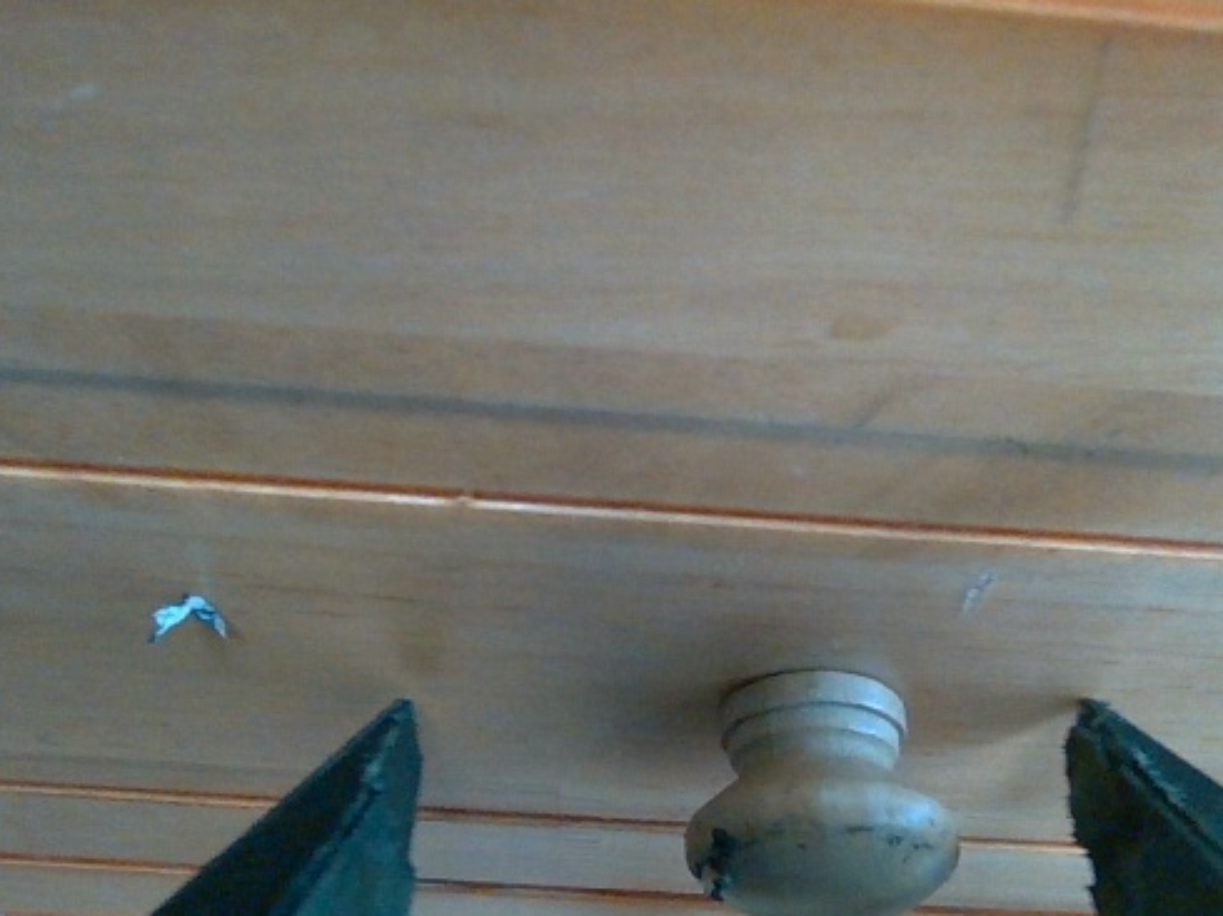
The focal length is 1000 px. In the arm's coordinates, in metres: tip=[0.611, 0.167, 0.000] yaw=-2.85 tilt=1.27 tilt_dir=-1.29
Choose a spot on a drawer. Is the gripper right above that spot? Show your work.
Drawer: at (497, 642)
Where the gripper would land: (724, 723)
Gap right in the picture: about -0.022 m
Gap up in the picture: about 0.000 m
Picture right, in the arm's axes = (cos(yaw), sin(yaw)) = (cos(-2.85), sin(-2.85)) = (-0.958, -0.287)
Picture up, in the arm's axes = (-sin(yaw), cos(yaw)) = (0.287, -0.958)
Move = gap right * picture right + gap up * picture up = -0.022 * (-0.958, -0.287) + 0.000 * (0.287, -0.958) = (0.021, 0.006) m
Target = tip + move = (0.611, 0.167) + (0.021, 0.006) = (0.632, 0.173) m
Distance to move = sqrt(0.021^2 + 0.006^2) = 0.022 m
Lined up (within 0.02 m)? 0.022 >= 0.02, so no
